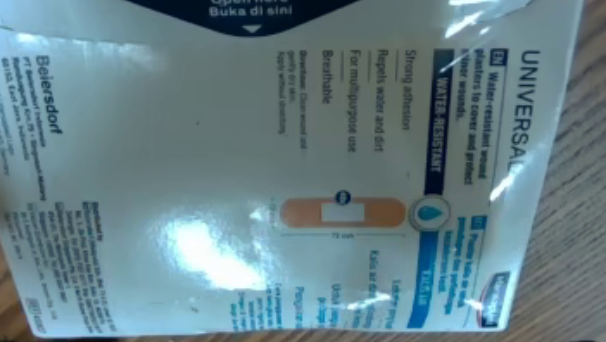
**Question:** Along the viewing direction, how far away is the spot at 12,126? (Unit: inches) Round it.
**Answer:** 4 inches.

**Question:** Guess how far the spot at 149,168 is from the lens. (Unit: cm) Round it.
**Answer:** 10 centimeters.

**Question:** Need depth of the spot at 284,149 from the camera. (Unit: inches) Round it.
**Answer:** 4 inches.

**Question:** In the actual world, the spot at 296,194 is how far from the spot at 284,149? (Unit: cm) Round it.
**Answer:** 1 centimeter.

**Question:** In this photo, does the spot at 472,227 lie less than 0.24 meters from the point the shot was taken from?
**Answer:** Yes.

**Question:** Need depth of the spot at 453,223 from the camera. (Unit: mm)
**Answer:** 110 millimeters.

